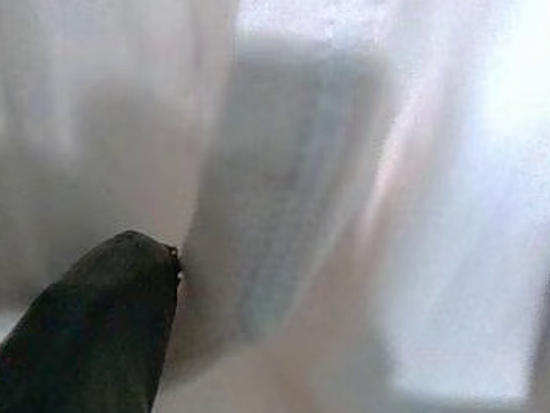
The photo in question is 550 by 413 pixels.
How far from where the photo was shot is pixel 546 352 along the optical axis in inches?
3.89

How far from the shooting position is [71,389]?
0.221 ft

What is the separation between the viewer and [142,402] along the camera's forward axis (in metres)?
0.091

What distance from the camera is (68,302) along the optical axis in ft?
0.243

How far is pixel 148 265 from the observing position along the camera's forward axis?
87mm
